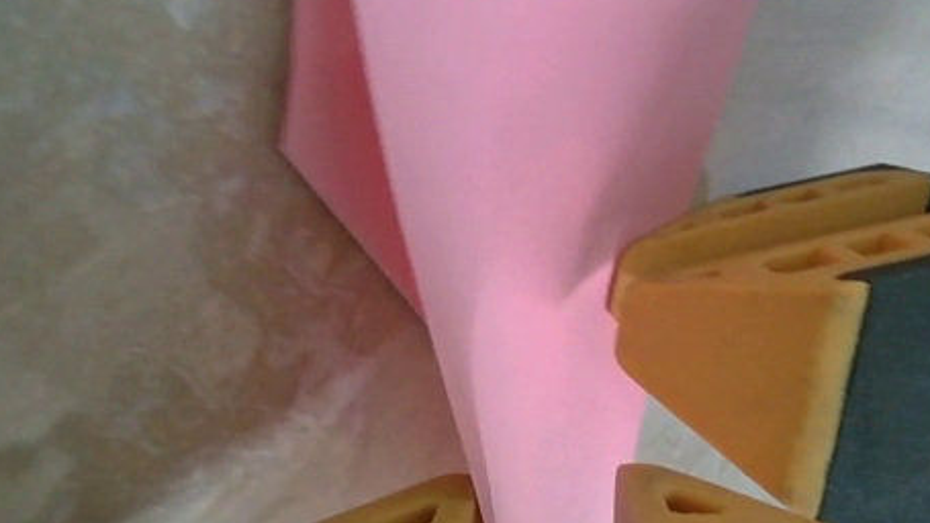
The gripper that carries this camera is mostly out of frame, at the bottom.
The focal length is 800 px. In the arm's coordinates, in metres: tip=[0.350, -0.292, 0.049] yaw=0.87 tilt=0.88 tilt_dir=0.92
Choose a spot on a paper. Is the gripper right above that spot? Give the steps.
Paper: at (567, 31)
Where the gripper would land: (376, 395)
Offset right in the picture ≈ 0.037 m
Offset up in the picture ≈ 0.046 m
Picture right, in the arm's axes = (cos(yaw), sin(yaw)) = (cos(0.87), sin(0.87)) = (0.645, 0.764)
Picture up, in the arm's axes = (-sin(yaw), cos(yaw)) = (-0.764, 0.645)
Move = offset right × picture right + offset up × picture up = 0.037 × (0.645, 0.764) + 0.046 × (-0.764, 0.645) = (-0.011, 0.058) m
New position = tip + move = (0.350, -0.292) + (-0.011, 0.058) = (0.339, -0.234) m
Distance to move = √((-0.011)² + 0.058²) = 0.059 m
Lined up (within 0.02 m)? 0.059 ≥ 0.02, so no
